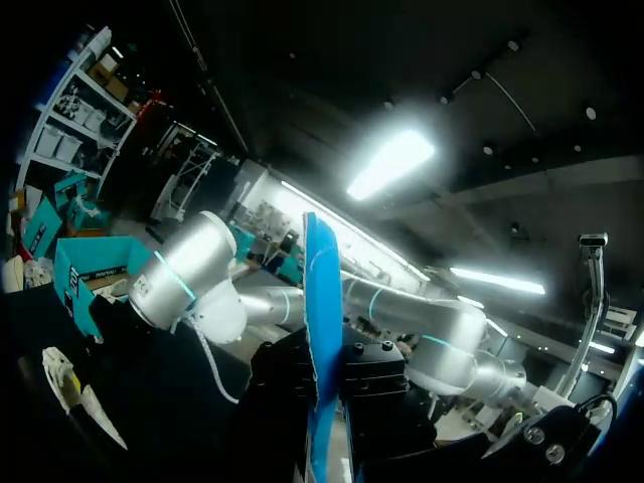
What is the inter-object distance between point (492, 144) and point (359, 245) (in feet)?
14.51

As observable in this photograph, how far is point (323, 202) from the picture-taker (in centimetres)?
600.3

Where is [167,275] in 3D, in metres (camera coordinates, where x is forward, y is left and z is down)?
(0.227, 0.217, 0.037)

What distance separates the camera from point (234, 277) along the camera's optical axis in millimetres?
1609

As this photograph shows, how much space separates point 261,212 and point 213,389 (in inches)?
234.79

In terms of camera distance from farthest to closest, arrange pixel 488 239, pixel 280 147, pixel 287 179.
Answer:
1. pixel 287 179
2. pixel 280 147
3. pixel 488 239

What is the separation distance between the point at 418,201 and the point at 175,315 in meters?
3.92

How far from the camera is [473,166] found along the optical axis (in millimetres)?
2088

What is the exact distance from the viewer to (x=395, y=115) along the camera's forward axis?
7.093ft

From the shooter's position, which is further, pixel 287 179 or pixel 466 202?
pixel 287 179

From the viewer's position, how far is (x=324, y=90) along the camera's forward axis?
232.3 centimetres

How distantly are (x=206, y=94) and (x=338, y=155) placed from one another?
9.688 ft

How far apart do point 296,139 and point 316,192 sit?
1977 mm

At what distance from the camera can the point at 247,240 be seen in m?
1.93

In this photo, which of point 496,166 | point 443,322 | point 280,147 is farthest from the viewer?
point 280,147

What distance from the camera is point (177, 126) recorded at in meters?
3.06

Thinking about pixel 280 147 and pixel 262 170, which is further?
pixel 262 170

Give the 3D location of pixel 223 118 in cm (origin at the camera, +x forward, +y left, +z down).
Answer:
(371.9, 234.6, -292.5)

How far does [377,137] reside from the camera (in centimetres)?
275.1

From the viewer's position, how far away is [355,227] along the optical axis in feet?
19.11

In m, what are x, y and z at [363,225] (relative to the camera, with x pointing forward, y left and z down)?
(5.767, -0.979, -0.607)

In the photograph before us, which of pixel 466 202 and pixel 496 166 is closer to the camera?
pixel 496 166

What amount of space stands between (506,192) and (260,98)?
171.20 inches
